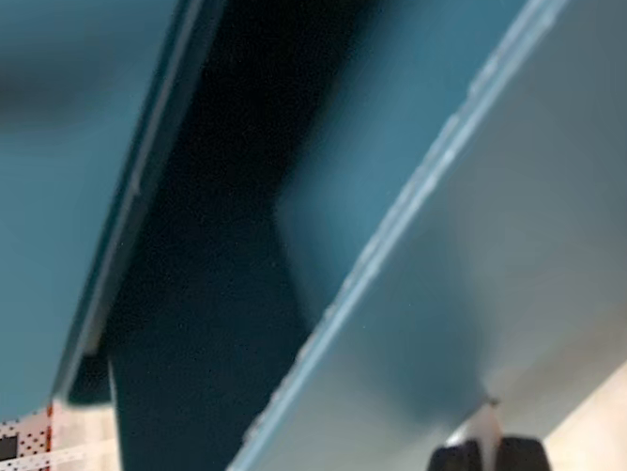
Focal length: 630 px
Q1. How far is the spot at pixel (57, 3) from me, looking through this camera? No need to be exact.
A1. 95 mm

Q2. How far is the spot at pixel (31, 400) from me, looking through this camera? No need to be exact.
A2. 175 mm

Q3. How far is the spot at pixel (482, 408) from me, looking through this camera? No need to be exact.
A3. 99 mm

Q4. How far is the spot at pixel (76, 242) from me, looking through this camera? No need to be exact.
A4. 135 mm

Q5. How far is the spot at pixel (123, 112) from me, looking through this camera? No need to be exact.
A5. 113 mm

Q6. How far is the spot at pixel (540, 389) from me, looking through this camera? No need to be exact.
A6. 106 mm

Q7. Compute the depth of the spot at pixel (2, 113) in camera coordinates. No need to be exact.
A7. 107 mm

Q8. Could you tell me how far apart the spot at pixel (76, 242) and the spot at pixel (31, 400) really are? No need to be exact.
A8. 56 mm

